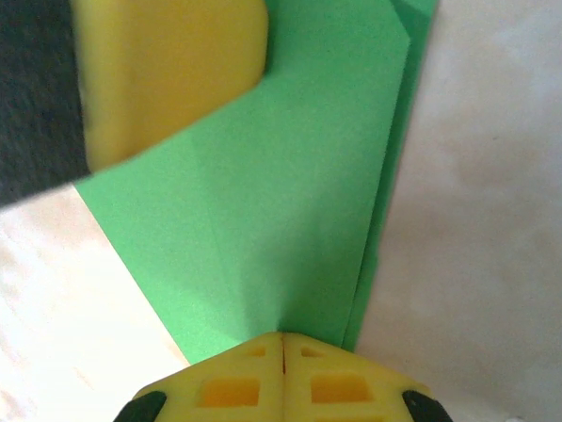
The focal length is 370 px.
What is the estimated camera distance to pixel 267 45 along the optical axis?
2.75 inches

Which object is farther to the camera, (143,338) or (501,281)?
(143,338)

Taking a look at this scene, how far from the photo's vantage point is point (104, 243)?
0.112 m

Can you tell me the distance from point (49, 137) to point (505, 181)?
0.219 feet

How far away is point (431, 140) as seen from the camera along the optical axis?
0.210ft

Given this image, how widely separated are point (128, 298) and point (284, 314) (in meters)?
0.055

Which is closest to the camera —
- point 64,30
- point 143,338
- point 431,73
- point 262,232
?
point 64,30

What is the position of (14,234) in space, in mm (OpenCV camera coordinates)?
(-97, 8, 133)

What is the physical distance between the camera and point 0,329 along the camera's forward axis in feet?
0.531

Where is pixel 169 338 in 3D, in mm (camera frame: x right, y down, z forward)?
(-34, 39, 112)

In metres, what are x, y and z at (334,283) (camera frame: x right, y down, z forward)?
(0.011, 0.015, 0.079)

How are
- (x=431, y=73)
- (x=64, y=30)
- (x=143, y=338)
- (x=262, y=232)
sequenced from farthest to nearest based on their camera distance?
1. (x=143, y=338)
2. (x=262, y=232)
3. (x=431, y=73)
4. (x=64, y=30)

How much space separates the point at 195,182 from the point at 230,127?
1.7 cm

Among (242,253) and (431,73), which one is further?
(242,253)

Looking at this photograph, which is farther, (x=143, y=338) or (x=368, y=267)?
(x=143, y=338)

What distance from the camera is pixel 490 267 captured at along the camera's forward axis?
2.60 inches

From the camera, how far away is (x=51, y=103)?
41mm

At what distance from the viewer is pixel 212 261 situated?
0.094 metres

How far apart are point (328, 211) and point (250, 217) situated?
0.062 feet

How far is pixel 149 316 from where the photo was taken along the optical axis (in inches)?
4.45

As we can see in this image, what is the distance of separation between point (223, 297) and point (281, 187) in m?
0.036

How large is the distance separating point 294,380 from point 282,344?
0.015 meters

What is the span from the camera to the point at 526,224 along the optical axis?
62 millimetres
